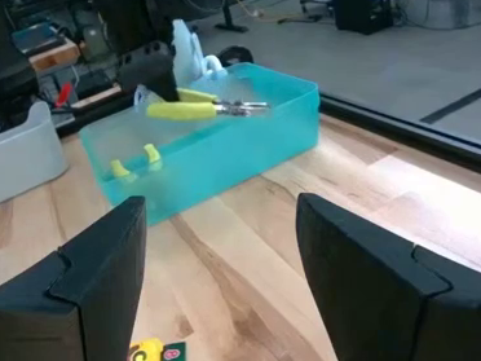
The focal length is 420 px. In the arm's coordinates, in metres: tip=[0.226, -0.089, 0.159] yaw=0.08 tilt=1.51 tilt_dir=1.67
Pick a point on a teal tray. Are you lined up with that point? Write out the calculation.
Teal tray: pixel (221, 149)
Going straight down, the gripper lands: below the picture
Offset right in the picture ≈ -0.015 m
Offset up in the picture ≈ 0.292 m
Picture right, in the arm's axes = (cos(yaw), sin(yaw)) = (cos(0.08), sin(0.08)) = (0.997, 0.080)
Picture up, in the arm's axes = (-sin(yaw), cos(yaw)) = (-0.080, 0.997)
Move = offset right × picture right + offset up × picture up = -0.015 × (0.997, 0.080) + 0.292 × (-0.080, 0.997) = (-0.038, 0.290) m
Goal = tip + move = (0.226, -0.089) + (-0.038, 0.290) = (0.188, 0.201) m
Length of the move = √((-0.038)² + 0.290²) = 0.292 m
Lined up (within 0.02 m)? 0.292 ≥ 0.02, so no
